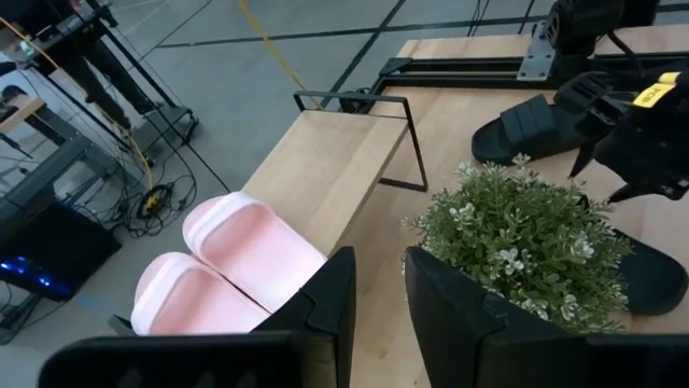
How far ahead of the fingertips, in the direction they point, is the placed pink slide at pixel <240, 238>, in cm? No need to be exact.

26 cm

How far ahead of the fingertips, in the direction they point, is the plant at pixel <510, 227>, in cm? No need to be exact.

16 cm

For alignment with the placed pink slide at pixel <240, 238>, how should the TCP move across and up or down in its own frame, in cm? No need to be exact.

13 cm to the left, 13 cm down

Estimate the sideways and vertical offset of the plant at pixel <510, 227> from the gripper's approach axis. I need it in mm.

122 mm to the right, 64 mm down

